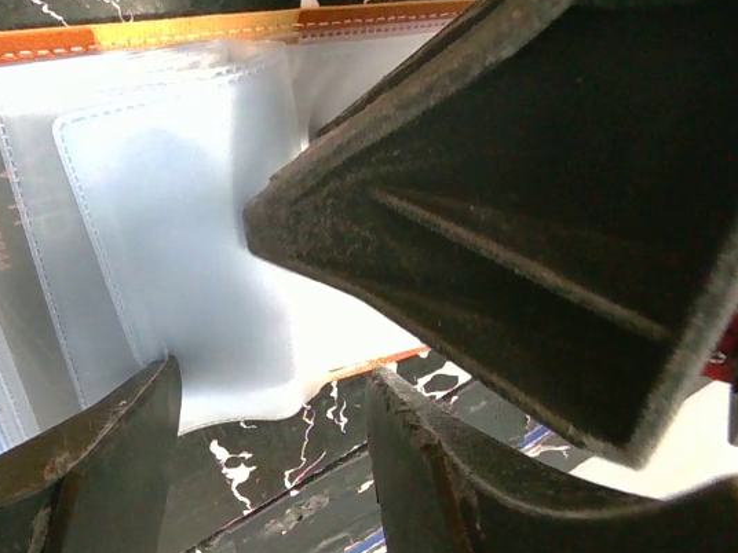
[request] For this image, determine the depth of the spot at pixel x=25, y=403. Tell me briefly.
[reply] The depth of the spot at pixel x=25, y=403 is 13.0 centimeters.
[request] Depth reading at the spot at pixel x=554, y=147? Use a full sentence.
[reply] The spot at pixel x=554, y=147 has a depth from the camera of 7.8 centimeters.
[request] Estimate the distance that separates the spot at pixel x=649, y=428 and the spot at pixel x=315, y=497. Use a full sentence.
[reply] From the spot at pixel x=649, y=428 to the spot at pixel x=315, y=497 it is 17.3 centimeters.
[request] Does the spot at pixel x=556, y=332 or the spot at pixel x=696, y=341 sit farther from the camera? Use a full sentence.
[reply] Of the pair the spot at pixel x=556, y=332 and the spot at pixel x=696, y=341, the one farther out is the spot at pixel x=556, y=332.
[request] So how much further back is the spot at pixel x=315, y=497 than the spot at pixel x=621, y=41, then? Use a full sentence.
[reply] The depth gap between the spot at pixel x=621, y=41 and the farther spot at pixel x=315, y=497 is 16.4 centimeters.
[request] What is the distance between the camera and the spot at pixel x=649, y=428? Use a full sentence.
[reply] Relative to the camera, the spot at pixel x=649, y=428 sits at a depth of 8.4 centimeters.
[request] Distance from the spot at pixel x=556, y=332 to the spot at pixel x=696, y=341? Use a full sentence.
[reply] Going straight from the spot at pixel x=696, y=341 to the spot at pixel x=556, y=332 covers 2.5 centimeters.
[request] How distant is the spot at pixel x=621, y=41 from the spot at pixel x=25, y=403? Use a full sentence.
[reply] Taking depth into account, the spot at pixel x=25, y=403 and the spot at pixel x=621, y=41 are 13.6 centimeters apart.
